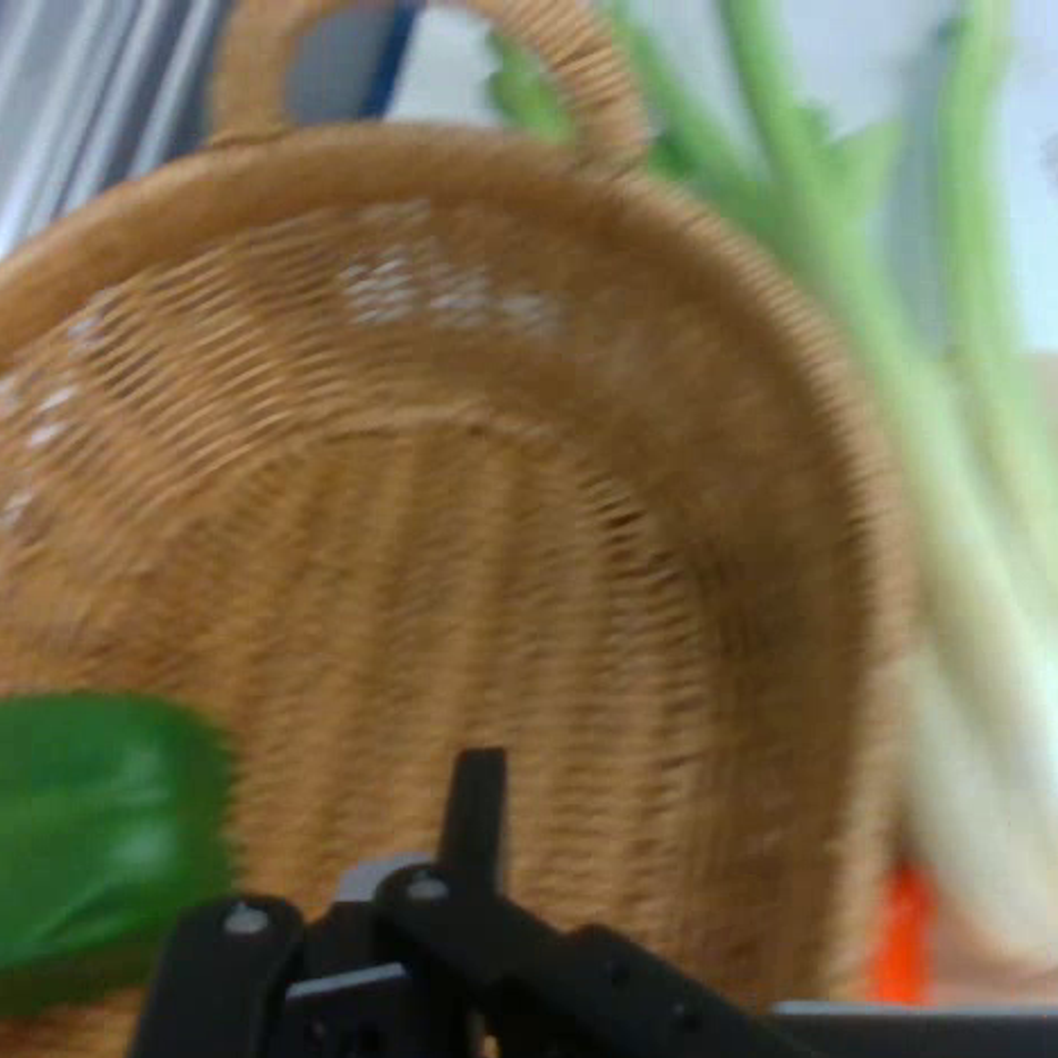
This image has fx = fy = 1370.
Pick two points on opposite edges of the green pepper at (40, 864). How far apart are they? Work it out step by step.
Actual span ≈ 7.5 cm
Edges: (37, 697), (44, 1010)
Span in pixels = √((44 - 37)² + (1010 - 697)²) = 313 px
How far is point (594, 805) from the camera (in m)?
0.338
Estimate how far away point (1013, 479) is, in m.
0.327
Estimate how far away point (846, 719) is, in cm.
27.7
